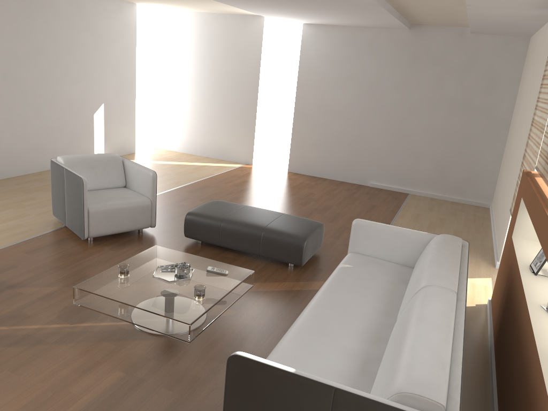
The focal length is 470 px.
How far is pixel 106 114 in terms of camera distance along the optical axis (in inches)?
315

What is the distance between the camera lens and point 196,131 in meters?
9.08

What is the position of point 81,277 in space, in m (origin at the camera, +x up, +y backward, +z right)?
(-0.59, -3.88, -1.58)

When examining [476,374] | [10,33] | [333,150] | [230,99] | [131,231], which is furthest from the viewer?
[230,99]

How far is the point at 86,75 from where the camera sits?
24.4 feet

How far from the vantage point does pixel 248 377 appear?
194 cm

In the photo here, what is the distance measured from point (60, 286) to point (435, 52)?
241 inches

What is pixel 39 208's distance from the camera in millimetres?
5405

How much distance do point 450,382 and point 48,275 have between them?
127 inches

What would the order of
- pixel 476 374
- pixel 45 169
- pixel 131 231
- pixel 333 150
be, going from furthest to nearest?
pixel 333 150
pixel 45 169
pixel 131 231
pixel 476 374

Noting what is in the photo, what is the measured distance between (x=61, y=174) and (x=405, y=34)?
17.6 ft

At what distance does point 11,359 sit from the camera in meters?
2.80

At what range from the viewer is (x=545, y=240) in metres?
2.38

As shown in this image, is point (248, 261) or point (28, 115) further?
point (28, 115)

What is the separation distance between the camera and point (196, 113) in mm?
8988

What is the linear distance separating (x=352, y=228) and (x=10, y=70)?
5.08m

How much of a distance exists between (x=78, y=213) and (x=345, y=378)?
3.18 meters

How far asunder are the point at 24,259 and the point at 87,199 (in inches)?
29.1

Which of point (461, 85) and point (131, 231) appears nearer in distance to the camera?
point (131, 231)

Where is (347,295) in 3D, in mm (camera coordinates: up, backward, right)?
(-602, -3170, 492)

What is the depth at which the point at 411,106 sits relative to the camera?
7.48 m

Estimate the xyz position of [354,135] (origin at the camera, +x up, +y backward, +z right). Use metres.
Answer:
(1.18, -7.93, 1.35)

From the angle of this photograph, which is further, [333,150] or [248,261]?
[333,150]
